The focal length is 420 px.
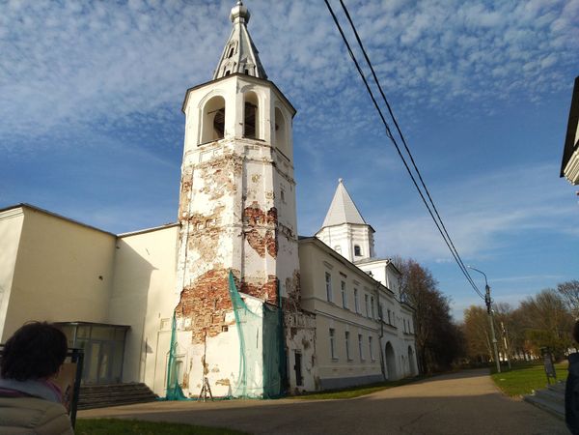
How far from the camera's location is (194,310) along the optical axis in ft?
63.6

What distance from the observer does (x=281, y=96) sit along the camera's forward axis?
25.2 m

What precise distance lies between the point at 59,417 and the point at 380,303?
37173mm

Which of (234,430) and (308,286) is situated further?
(308,286)

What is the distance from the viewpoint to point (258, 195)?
21.4 meters

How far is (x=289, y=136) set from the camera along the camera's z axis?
25.7 metres

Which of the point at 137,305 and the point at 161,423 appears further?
the point at 137,305

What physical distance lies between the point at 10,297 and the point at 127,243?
678 centimetres

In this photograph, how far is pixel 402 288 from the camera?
5534cm

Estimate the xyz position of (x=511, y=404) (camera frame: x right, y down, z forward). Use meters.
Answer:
(6.58, 5.53, 12.37)

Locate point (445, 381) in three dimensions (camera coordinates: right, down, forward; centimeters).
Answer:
(1044, 1095, 2798)

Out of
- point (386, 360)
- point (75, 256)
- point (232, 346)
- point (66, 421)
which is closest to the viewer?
point (66, 421)

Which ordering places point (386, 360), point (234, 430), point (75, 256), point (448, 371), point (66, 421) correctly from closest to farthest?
point (66, 421)
point (234, 430)
point (75, 256)
point (386, 360)
point (448, 371)

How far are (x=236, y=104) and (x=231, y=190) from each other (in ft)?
17.4

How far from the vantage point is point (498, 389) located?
59.0ft

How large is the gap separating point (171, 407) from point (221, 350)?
3496mm

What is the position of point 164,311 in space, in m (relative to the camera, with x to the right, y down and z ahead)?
(-6.24, 4.70, 20.88)

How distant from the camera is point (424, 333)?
53.4 metres

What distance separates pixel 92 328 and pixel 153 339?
2980 millimetres

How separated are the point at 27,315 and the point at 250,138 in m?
13.4

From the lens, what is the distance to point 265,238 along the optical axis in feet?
67.3

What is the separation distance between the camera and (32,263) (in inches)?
756

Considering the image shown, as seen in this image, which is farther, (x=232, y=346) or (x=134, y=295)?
(x=134, y=295)
